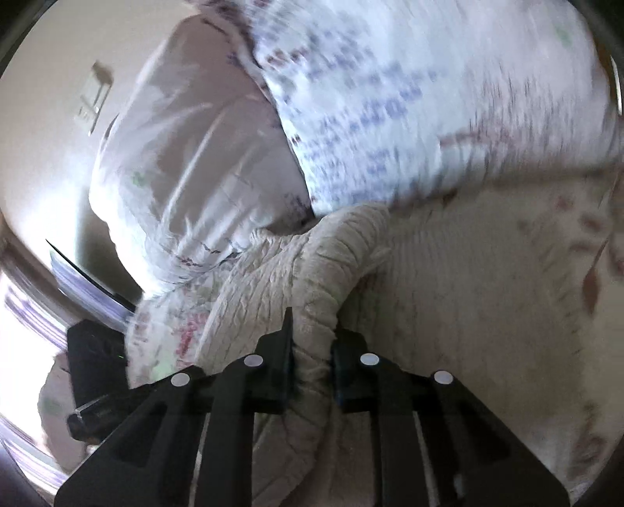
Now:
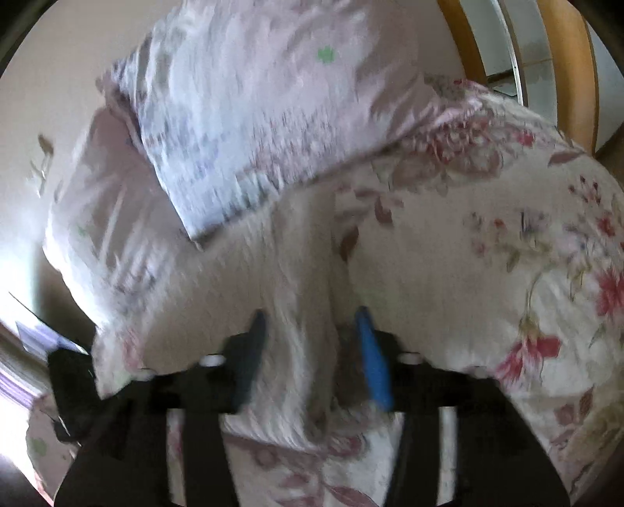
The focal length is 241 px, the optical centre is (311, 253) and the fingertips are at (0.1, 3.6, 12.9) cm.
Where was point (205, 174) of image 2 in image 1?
[385, 122]
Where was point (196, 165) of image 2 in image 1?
[370, 105]
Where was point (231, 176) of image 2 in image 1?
[432, 139]
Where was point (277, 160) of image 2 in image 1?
[508, 139]
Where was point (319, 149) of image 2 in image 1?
[556, 146]
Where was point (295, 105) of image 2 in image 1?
[540, 76]
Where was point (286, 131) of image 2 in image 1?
[528, 104]
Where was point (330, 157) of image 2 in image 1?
[560, 161]
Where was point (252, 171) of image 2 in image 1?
[468, 139]
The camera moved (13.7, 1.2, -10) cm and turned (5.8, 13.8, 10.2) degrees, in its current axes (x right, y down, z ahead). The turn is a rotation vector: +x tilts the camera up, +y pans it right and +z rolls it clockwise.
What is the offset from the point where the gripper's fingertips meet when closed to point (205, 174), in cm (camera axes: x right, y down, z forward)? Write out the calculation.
In image 1: (385, 122)
Lens distortion: too large to triangulate
Depth by eye ~ 28.0 cm
Right of the camera ~ -13.8 cm
Down from the camera ~ -10.3 cm
Offset = (right, down, depth) - fingertips = (-13.8, -10.3, 28.0) - (0.1, 3.6, 12.9) = (-13.9, -13.9, 15.1) cm
Between the fingers? no
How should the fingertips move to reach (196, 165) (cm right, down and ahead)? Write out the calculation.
In image 1: (370, 105)
Lens distortion: too large to triangulate
Depth by eye ~ 27.6 cm
Right of the camera ~ -15.1 cm
Down from the camera ~ -11.5 cm
Offset = (right, down, depth) - fingertips = (-15.1, -11.5, 27.6) - (0.1, 3.6, 12.9) = (-15.2, -15.1, 14.7) cm
Between the fingers? no
